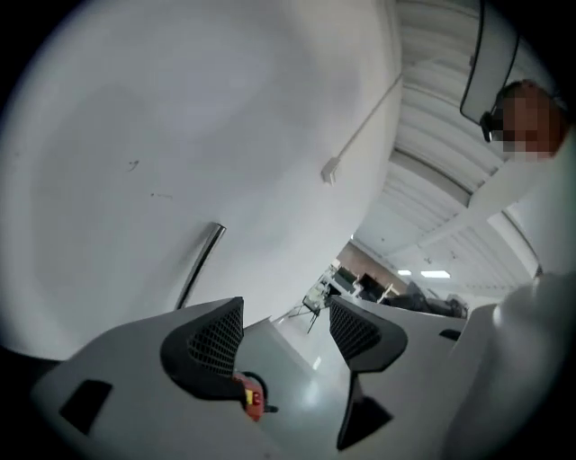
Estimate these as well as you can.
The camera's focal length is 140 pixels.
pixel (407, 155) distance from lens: 1258 mm
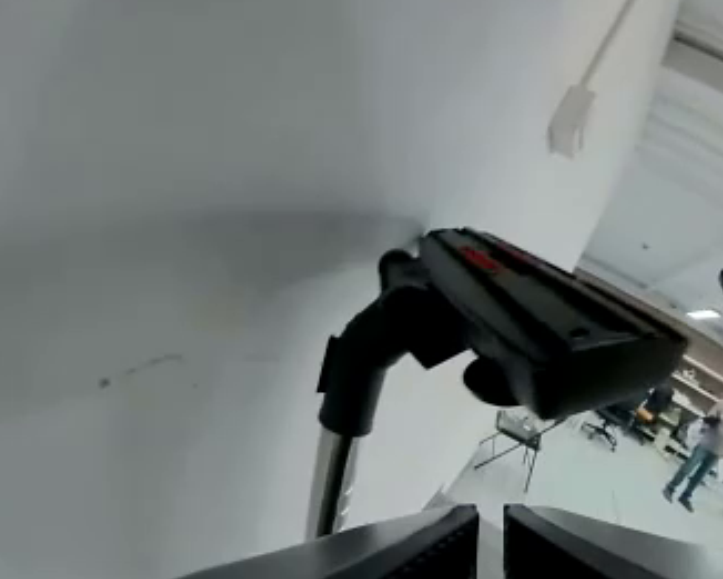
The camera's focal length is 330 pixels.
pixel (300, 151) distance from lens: 185 mm
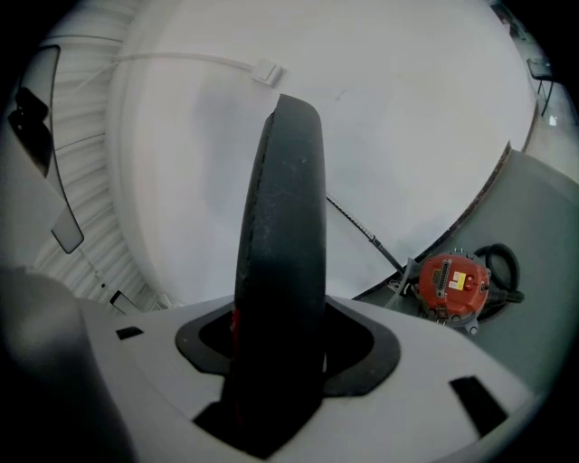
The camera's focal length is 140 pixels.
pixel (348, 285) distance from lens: 936 mm
